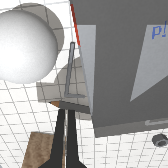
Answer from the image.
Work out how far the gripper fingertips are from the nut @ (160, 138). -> Looks like 135 millimetres.
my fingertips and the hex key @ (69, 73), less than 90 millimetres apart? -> Yes
